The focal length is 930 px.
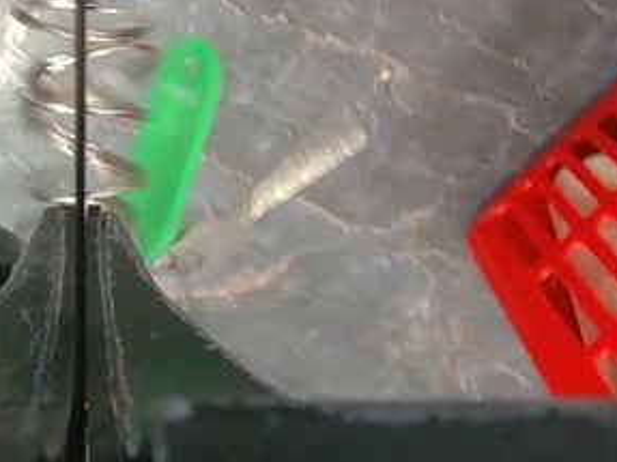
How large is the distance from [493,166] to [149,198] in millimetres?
155

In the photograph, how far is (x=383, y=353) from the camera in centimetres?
48.1

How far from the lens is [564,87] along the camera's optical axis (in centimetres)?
43.2

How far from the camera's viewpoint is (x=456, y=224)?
45.4cm

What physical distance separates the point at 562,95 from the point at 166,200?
17.9 centimetres

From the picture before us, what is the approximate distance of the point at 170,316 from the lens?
0.101m

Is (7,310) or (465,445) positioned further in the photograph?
(7,310)

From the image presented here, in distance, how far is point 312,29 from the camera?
385 millimetres

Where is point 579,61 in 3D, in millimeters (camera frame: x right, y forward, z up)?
(113, 428, 74)

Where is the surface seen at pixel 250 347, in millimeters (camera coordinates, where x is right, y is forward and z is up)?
(-29, 457, -55)

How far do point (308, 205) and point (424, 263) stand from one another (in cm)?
6.7

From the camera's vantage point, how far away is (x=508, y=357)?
0.503 m

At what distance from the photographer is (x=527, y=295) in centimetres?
39.4

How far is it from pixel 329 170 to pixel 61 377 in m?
0.341

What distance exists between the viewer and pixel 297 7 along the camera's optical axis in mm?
378

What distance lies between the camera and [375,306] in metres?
0.465

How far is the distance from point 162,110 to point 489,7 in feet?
0.466

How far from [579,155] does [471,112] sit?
47 millimetres

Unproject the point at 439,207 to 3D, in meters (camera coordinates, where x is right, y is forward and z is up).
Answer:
(0.057, 0.446, 0.012)
